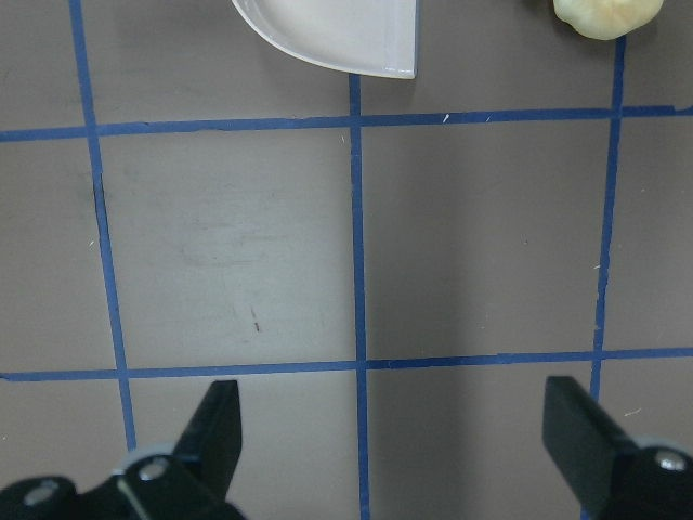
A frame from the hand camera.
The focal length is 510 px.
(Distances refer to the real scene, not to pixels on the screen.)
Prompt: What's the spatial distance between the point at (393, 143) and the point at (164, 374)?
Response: approx 32.0 cm

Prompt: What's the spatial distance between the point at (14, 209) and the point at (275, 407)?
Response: approx 31.3 cm

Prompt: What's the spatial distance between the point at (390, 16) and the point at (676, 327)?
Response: approx 40.9 cm

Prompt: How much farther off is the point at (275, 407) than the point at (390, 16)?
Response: About 7.9 cm further away.

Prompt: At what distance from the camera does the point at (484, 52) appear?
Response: Close to 44.9 cm.

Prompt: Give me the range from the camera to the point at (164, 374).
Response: The depth is 50.8 cm.

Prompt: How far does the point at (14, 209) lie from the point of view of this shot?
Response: About 47.2 cm from the camera.

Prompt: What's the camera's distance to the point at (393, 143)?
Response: Close to 46.4 cm.

